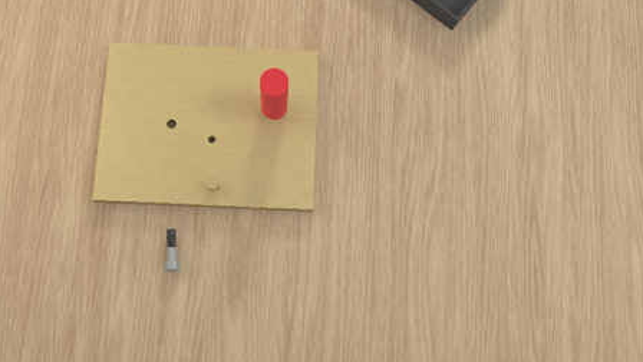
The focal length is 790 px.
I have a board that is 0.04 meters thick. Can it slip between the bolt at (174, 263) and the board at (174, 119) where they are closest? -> nope
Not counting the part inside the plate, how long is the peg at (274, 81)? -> about 0.06 meters
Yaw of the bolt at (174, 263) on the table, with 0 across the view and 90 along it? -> about 86°
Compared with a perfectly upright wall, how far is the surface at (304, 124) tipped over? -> about 90°
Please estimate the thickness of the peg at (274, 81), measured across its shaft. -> about 0.02 meters
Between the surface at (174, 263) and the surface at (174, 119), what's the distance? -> about 0.11 meters
